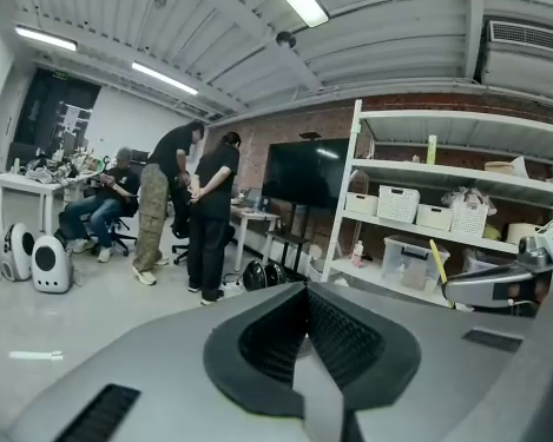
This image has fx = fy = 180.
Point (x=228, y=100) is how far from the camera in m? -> 3.41
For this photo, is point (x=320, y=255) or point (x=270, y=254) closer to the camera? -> point (x=320, y=255)
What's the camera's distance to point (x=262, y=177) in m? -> 3.02
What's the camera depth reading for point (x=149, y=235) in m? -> 1.51
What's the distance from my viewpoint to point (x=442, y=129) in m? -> 0.95
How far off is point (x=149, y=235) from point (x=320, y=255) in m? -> 1.89
